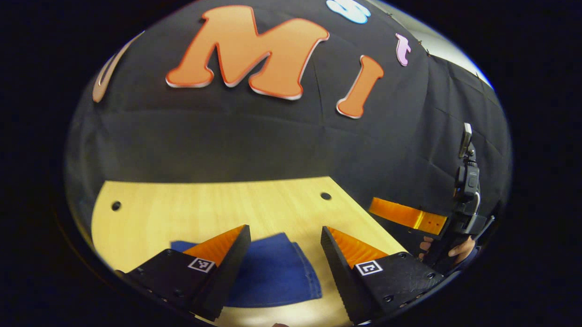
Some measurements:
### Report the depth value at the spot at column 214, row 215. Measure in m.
0.442 m

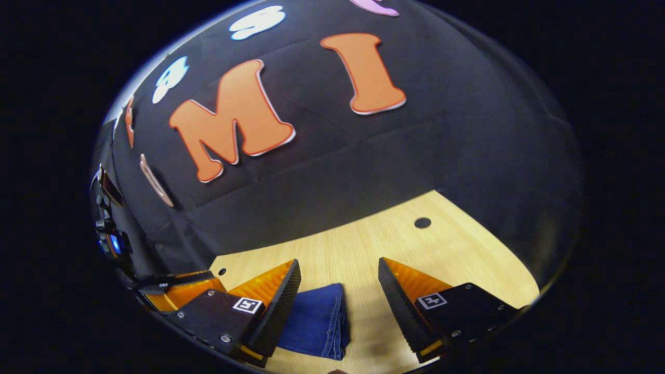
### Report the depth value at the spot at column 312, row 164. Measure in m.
0.417 m

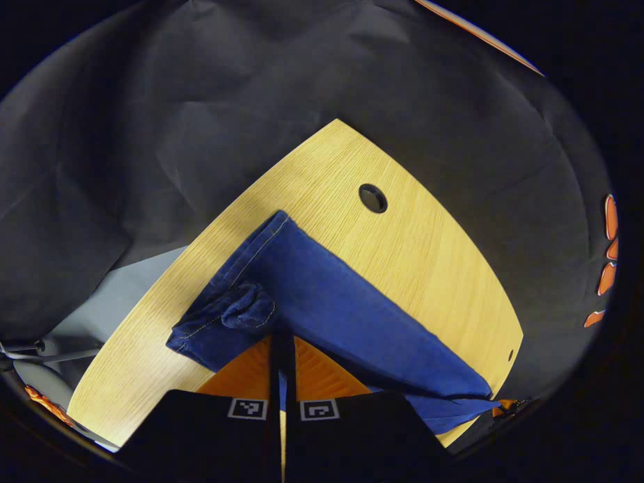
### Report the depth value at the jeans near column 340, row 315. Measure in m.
0.270 m

